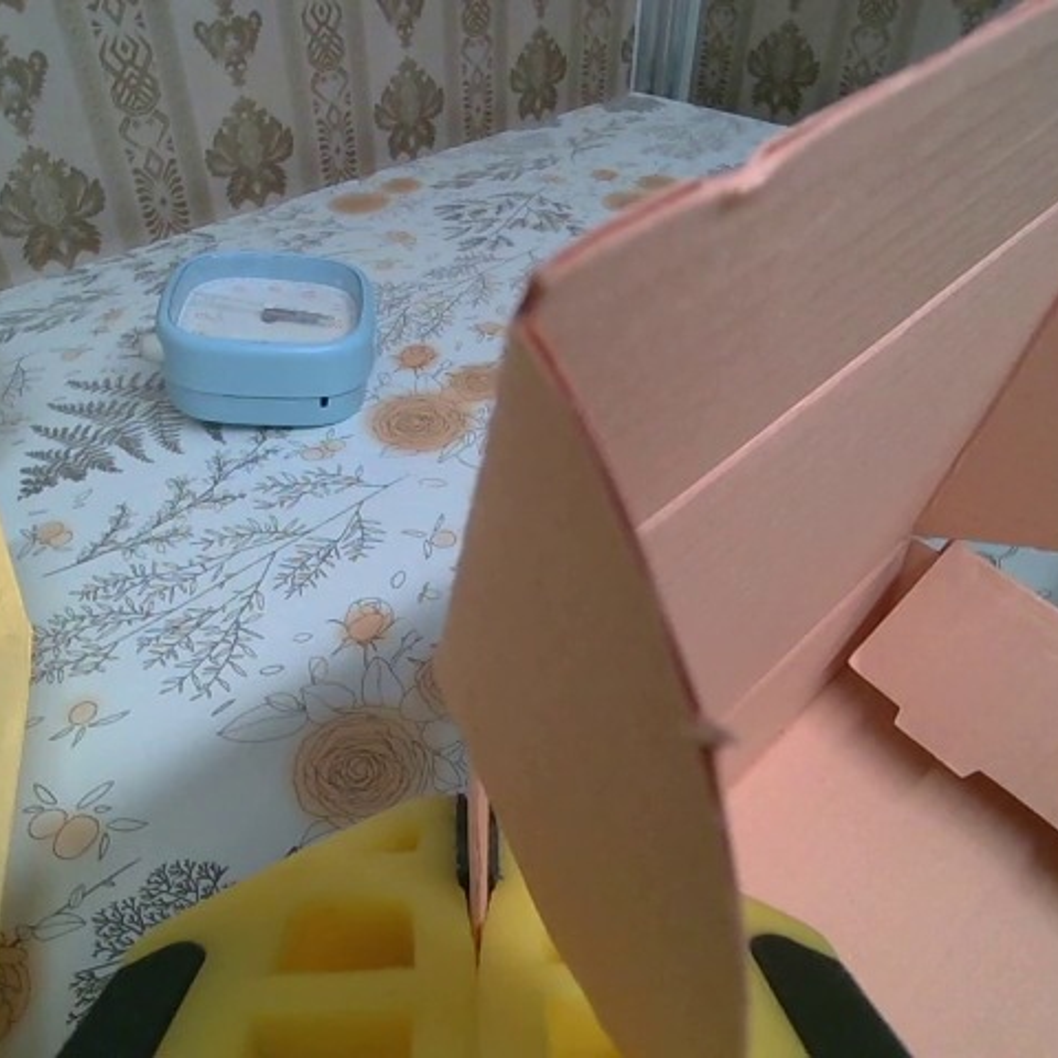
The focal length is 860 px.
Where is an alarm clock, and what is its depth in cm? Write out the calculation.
Location: (263, 331)
Endpoints: (157, 339), (373, 339)
Span in the image = 373 - 157 = 216 px
Actual span: about 8.7 cm
Distance from the camera = focal length * actual span / span in the image = 860 * 8.7 / 216 = 34.6 cm
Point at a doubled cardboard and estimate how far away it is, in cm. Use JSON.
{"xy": [856, 342], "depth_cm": 9.2}
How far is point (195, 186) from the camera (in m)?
0.572
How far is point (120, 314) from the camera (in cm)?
46.0
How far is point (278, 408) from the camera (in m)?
0.359
